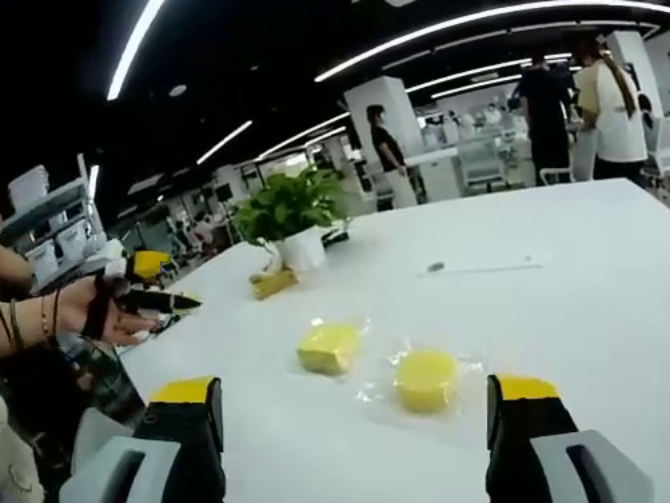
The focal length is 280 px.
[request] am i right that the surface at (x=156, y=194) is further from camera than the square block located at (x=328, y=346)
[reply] yes
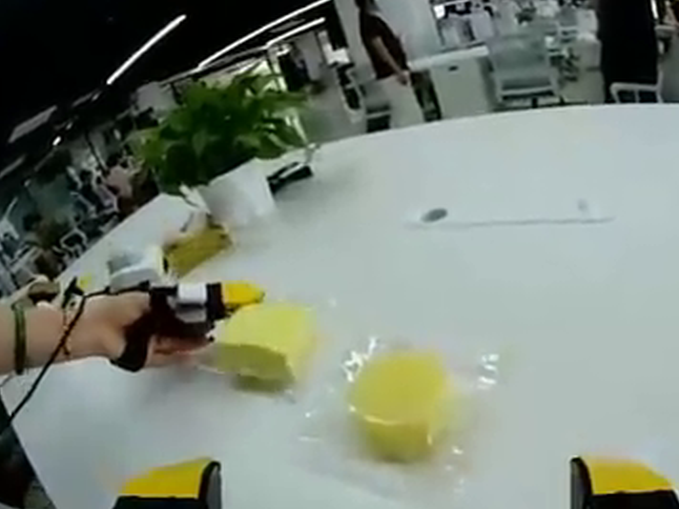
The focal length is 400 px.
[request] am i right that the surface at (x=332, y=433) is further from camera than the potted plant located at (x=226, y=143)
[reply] no
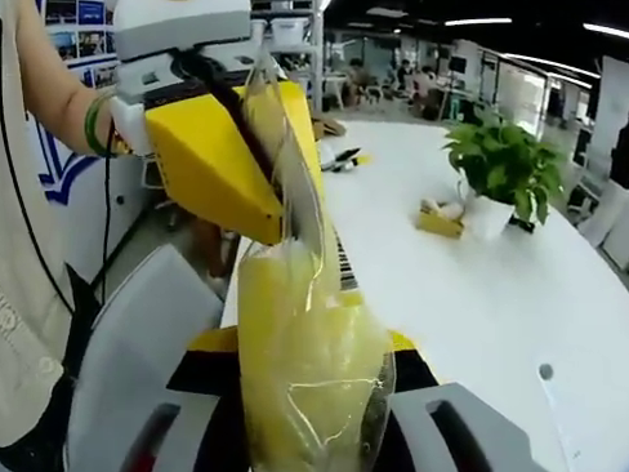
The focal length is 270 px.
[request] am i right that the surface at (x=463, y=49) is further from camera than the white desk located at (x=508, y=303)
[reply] yes
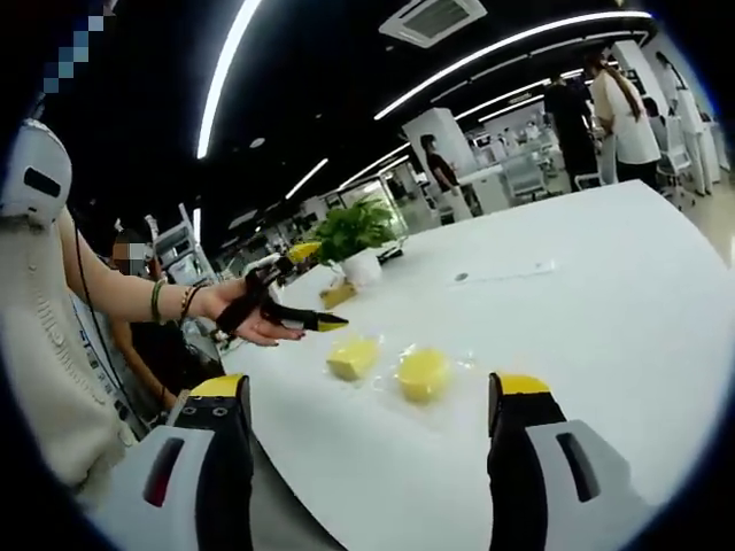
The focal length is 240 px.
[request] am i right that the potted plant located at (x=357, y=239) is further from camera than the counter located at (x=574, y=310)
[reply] yes
